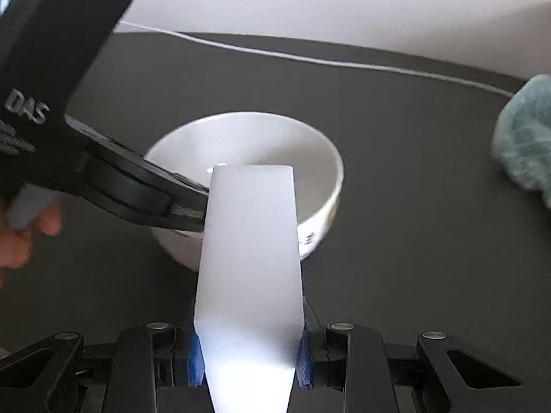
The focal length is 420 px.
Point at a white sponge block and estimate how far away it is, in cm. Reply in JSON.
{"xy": [250, 319], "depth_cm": 10.7}
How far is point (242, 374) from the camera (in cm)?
11.7
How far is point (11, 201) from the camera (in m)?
0.137
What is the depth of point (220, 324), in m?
0.107
